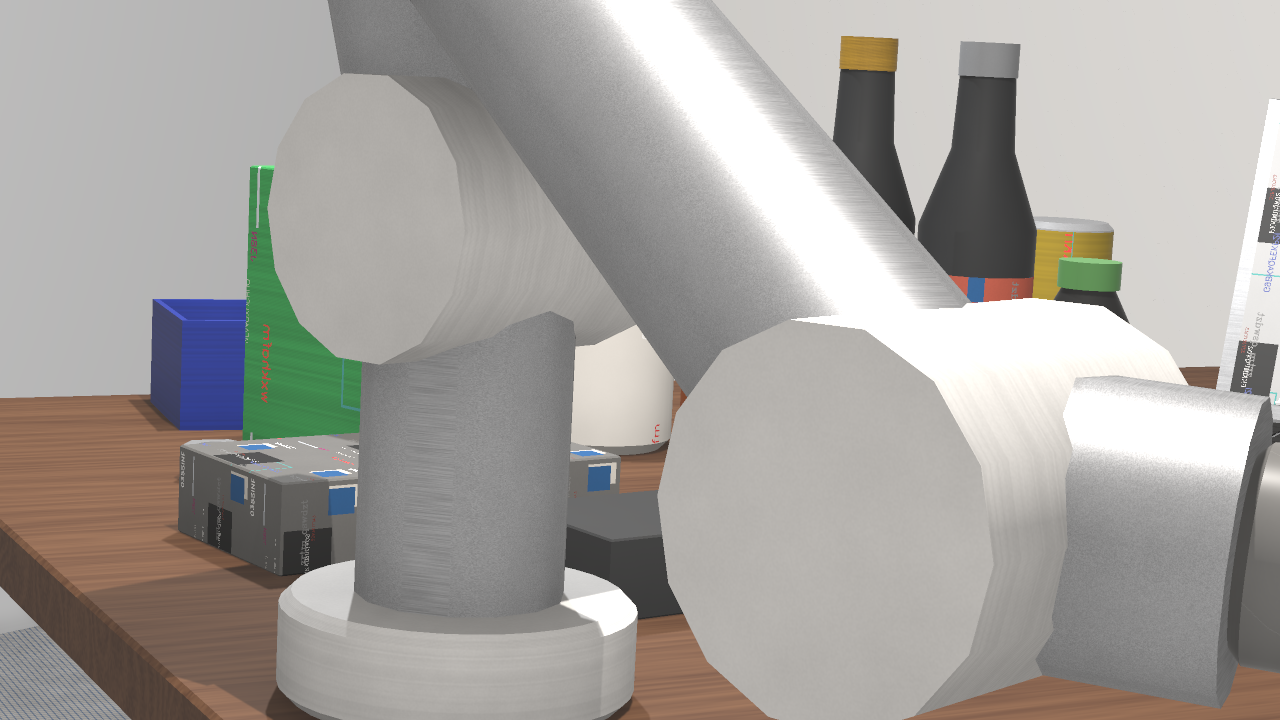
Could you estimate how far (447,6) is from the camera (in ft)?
2.217

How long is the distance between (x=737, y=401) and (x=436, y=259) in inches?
8.14

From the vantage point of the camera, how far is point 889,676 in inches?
19.58

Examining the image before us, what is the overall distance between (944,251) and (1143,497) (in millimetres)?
664

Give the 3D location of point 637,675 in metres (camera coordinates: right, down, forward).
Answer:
(-0.001, 0.112, 0.818)

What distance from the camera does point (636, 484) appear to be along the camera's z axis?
46.18 inches

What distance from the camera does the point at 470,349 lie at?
734 millimetres

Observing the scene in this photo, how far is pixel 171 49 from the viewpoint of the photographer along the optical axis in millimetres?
3898

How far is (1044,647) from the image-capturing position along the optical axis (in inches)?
20.21

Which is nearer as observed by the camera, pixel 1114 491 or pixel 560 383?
pixel 1114 491

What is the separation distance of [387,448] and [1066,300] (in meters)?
0.452

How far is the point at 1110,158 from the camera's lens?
3821 millimetres

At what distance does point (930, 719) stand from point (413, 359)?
0.705 ft

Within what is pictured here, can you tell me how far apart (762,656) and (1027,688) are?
33.0 centimetres

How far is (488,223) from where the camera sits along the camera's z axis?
70.4 cm

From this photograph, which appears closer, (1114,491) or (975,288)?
(1114,491)

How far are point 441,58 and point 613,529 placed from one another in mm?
241

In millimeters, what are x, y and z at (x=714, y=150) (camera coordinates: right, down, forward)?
(19, -53, 586)

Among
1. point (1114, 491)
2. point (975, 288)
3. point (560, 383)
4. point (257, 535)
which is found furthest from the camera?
point (975, 288)

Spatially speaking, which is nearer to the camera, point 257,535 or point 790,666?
point 790,666

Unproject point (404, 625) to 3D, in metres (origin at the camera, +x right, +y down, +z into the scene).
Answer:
(-0.075, 0.084, 0.732)

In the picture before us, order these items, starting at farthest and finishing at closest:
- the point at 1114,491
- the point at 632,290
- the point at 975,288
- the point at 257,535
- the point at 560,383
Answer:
the point at 975,288
the point at 257,535
the point at 560,383
the point at 632,290
the point at 1114,491

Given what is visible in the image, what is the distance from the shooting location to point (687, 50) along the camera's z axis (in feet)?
2.017
